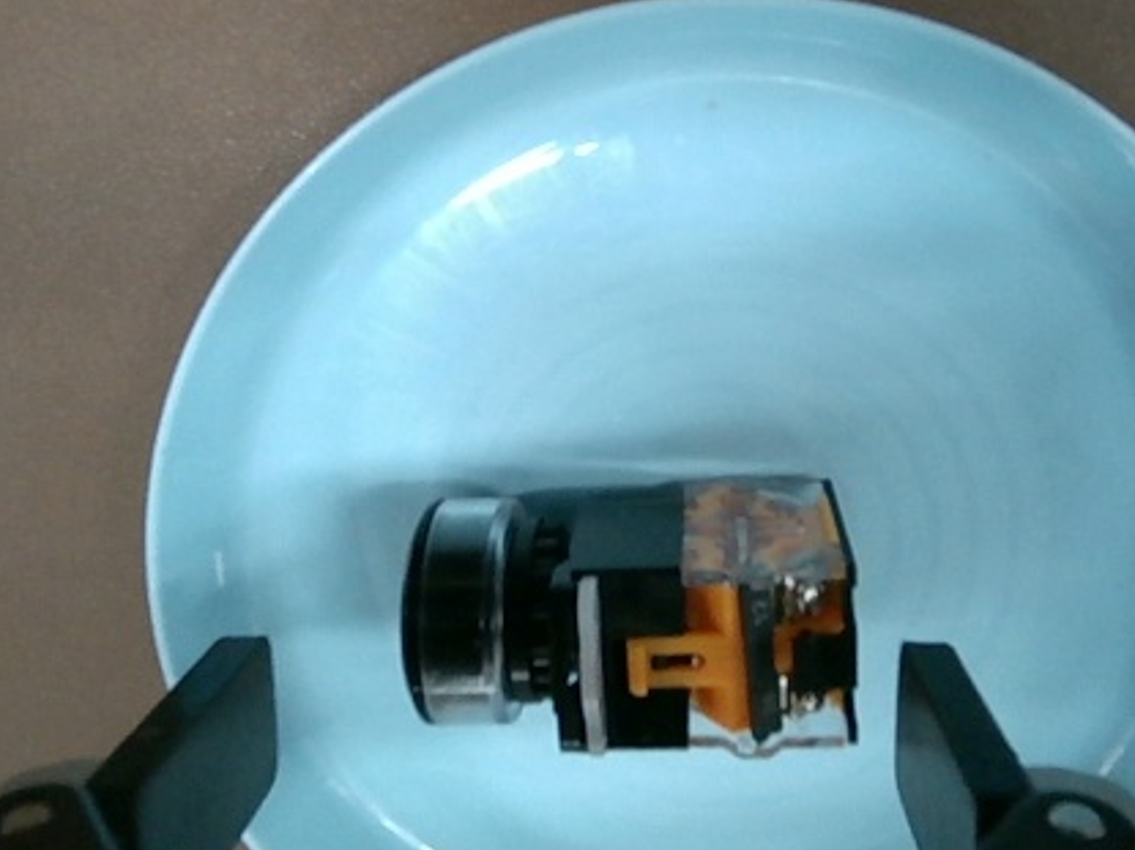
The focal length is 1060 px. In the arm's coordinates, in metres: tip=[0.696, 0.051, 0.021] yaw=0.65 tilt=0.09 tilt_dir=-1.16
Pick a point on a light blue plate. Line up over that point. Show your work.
Light blue plate: at (687, 233)
Spot straight below the gripper: (585, 699)
Offset right in the image ≈ 0.017 m
Offset up in the image ≈ 0.071 m
Image right, in the arm's axes = (cos(yaw), sin(yaw)) = (cos(0.65), sin(0.65)) = (0.796, 0.605)
Image up, in the arm's axes = (-sin(yaw), cos(yaw)) = (-0.605, 0.796)
Move = offset right * image right + offset up * image up = 0.017 * (0.796, 0.605) + 0.071 * (-0.605, 0.796) = (-0.029, 0.067) m
Target = tip + move = (0.696, 0.051) + (-0.029, 0.067) = (0.667, 0.118) m
Distance to move = sqrt((-0.029)^2 + 0.067^2) = 0.073 m
Lined up already (within 0.02 m)? 0.073 >= 0.02, so no
